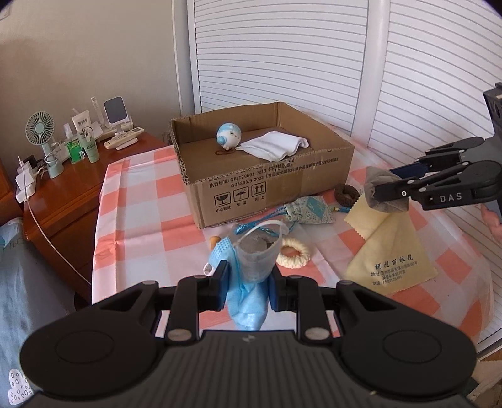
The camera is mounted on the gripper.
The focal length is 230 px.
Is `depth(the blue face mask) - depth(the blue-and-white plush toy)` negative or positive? Negative.
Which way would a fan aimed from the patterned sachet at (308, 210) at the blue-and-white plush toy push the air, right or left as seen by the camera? Left.
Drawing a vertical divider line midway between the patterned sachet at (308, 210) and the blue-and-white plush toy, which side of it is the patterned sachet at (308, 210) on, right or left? Right.
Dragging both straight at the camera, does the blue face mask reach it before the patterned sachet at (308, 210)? Yes.
